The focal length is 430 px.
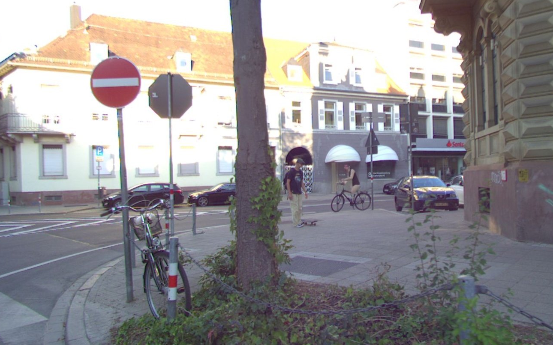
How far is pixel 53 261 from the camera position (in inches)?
340

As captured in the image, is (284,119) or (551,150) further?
(284,119)

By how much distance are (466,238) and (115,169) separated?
2581 cm

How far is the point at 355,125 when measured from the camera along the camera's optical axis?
3604 cm

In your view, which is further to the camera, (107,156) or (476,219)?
(107,156)

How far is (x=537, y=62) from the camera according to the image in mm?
6371

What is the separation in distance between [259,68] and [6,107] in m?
30.5

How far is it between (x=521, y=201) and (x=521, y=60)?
225 centimetres

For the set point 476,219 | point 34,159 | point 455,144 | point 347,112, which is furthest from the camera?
point 455,144

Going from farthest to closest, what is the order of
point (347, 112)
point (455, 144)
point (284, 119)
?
point (455, 144) → point (347, 112) → point (284, 119)

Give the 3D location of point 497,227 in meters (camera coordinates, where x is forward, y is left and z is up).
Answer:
(7.75, -4.21, -1.02)

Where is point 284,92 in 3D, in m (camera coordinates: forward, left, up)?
(33.54, -0.70, 6.08)

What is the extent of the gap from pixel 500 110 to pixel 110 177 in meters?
25.7

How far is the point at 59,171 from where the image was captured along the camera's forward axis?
92.1 feet

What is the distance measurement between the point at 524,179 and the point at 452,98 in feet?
121

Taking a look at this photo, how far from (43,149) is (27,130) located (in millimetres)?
1330

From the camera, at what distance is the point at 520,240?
667cm

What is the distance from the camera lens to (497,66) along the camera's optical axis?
832cm

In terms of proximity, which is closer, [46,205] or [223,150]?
[46,205]

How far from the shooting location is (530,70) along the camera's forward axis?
646 cm

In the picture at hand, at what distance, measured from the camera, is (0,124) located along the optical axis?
27256mm

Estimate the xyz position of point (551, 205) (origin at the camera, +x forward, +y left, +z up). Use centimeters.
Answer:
(624, -426, -50)

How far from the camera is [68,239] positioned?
1221 centimetres
